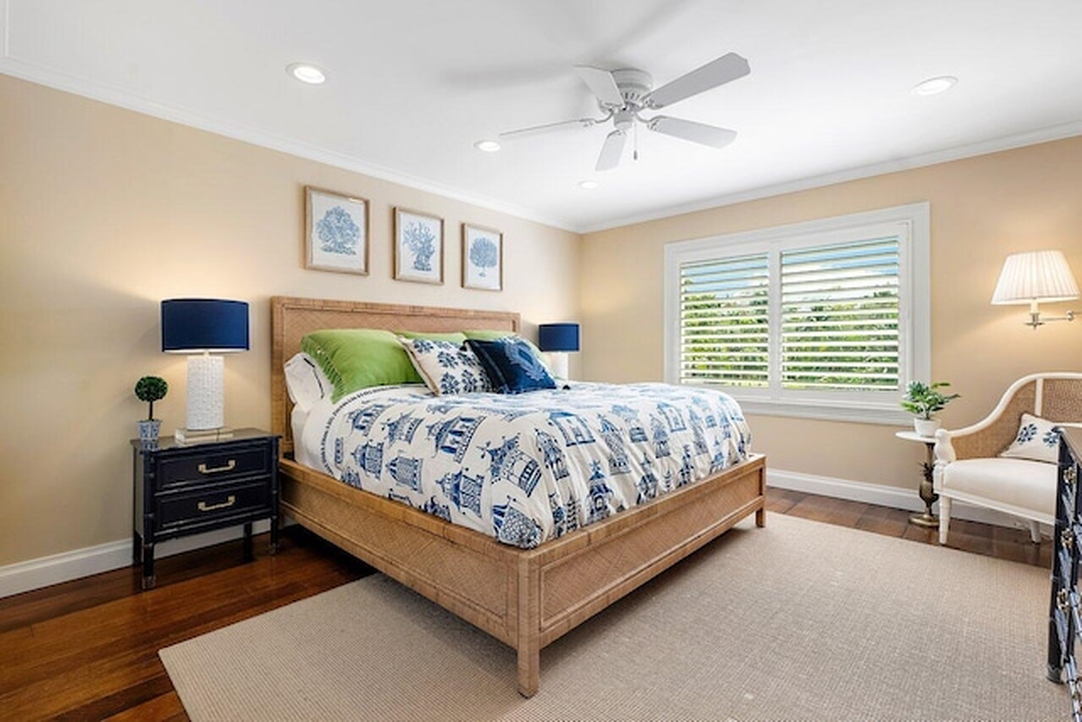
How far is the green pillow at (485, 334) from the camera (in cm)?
383.7
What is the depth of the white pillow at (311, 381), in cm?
314.6
